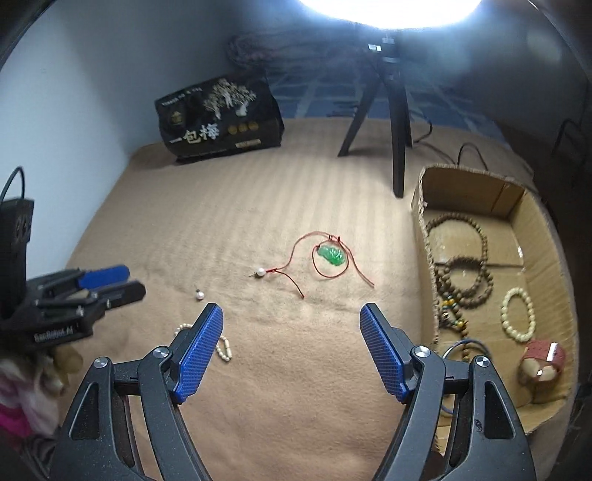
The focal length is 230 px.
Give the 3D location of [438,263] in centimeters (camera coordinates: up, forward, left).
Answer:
(-1.9, 19.7, -14.9)

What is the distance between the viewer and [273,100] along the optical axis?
332 millimetres

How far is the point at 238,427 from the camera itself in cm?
15.5

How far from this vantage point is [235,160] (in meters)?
0.389

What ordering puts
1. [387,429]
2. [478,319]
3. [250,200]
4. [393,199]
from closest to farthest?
[387,429] < [478,319] < [393,199] < [250,200]

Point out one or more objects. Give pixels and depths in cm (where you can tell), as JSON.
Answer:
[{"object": "cream bracelet", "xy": [518, 315]}, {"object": "open cardboard box", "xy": [422, 207], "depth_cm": 17.2}, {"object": "loose pearl earring", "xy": [200, 295], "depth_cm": 23.7}]

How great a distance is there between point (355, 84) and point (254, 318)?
2.417 feet

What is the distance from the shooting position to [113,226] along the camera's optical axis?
1.201 feet

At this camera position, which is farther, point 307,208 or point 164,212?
point 164,212

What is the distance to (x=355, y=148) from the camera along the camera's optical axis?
345mm

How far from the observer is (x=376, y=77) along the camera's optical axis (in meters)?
0.211

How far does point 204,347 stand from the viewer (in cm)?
8.5

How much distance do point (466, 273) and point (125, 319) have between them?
421mm

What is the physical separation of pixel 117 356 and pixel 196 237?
206 mm

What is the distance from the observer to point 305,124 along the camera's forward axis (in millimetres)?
415

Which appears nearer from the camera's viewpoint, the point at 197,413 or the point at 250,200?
the point at 197,413

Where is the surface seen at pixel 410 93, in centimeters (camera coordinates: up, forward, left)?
(46.3, 50.6, -35.9)

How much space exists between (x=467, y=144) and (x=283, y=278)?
423mm
